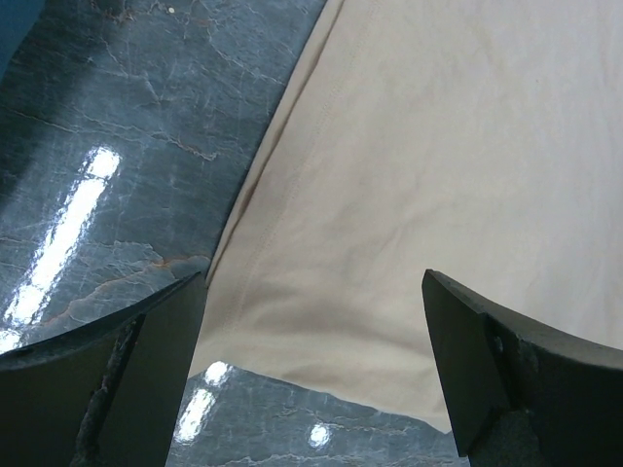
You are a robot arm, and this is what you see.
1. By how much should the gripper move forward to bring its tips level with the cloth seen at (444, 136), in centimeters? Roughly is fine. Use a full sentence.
The cloth seen at (444, 136) lies ahead of the gripper tips, along the gripper axis, by 15 centimeters.
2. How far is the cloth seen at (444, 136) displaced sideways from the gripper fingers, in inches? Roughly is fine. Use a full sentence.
In the left-right direction, the cloth seen at (444, 136) is displaced from the claw by 4 inches right.
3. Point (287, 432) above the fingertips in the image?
No.
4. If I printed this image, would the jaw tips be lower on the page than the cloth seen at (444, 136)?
Yes.
